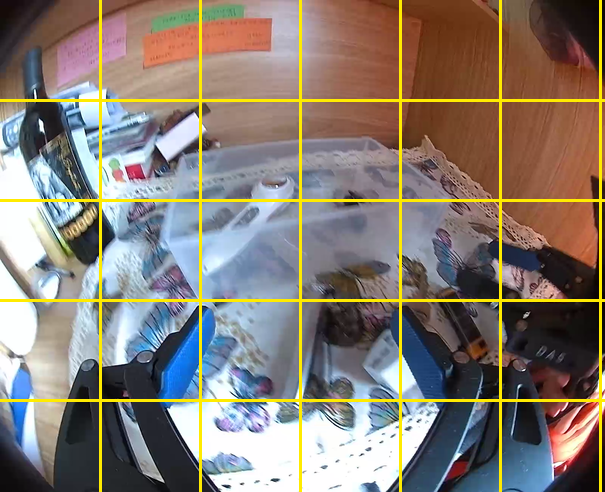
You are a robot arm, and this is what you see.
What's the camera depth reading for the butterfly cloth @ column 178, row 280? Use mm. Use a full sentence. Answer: The camera sees the butterfly cloth @ column 178, row 280 at a depth of 196 mm.
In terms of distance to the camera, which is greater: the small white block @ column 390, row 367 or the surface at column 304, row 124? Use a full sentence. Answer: Measured from the camera, the farther of the small white block @ column 390, row 367 and the surface at column 304, row 124 is the surface at column 304, row 124.
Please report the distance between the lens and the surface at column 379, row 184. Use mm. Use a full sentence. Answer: The distance from the camera to the surface at column 379, row 184 is 345 mm.
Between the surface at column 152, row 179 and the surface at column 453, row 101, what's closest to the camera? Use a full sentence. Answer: Between the surface at column 152, row 179 and the surface at column 453, row 101, the one that comes first in depth is the surface at column 152, row 179.
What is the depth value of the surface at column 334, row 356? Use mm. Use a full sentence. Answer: Looking through the camera, the surface at column 334, row 356 is about 160 mm away.
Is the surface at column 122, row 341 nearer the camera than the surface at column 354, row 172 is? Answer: yep
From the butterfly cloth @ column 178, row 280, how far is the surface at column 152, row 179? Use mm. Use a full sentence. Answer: The distance from the butterfly cloth @ column 178, row 280 to the surface at column 152, row 179 is 164 mm.
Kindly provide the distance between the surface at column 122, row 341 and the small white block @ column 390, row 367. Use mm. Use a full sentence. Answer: Between the surface at column 122, row 341 and the small white block @ column 390, row 367, the distance is 209 mm.
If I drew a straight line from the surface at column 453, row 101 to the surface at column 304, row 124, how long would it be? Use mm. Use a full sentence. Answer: The vector from the surface at column 453, row 101 to the surface at column 304, row 124 has a length of 297 mm.
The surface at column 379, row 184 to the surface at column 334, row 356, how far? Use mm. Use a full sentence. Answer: In the real scene, the surface at column 379, row 184 and the surface at column 334, row 356 are separated by 274 mm, point to point.
